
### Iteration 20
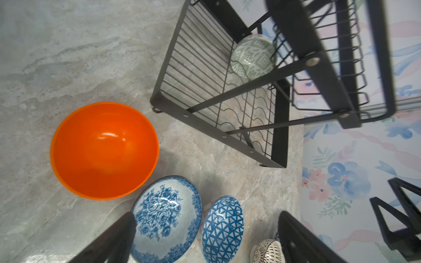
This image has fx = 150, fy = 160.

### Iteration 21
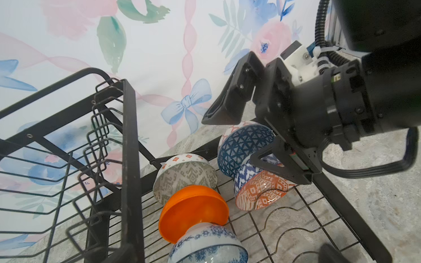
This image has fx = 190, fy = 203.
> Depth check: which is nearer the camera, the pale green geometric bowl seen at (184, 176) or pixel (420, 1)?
pixel (420, 1)
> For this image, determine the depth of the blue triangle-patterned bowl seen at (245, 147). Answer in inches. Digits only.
11.8
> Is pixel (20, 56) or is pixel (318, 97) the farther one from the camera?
pixel (20, 56)
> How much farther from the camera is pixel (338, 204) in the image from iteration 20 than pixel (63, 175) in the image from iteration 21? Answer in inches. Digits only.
6.6
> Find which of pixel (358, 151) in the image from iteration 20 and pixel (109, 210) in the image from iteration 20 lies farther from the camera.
pixel (358, 151) in the image from iteration 20
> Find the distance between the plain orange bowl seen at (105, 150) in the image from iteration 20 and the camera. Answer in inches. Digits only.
8.3
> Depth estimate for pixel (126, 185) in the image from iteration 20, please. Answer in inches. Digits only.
7.8
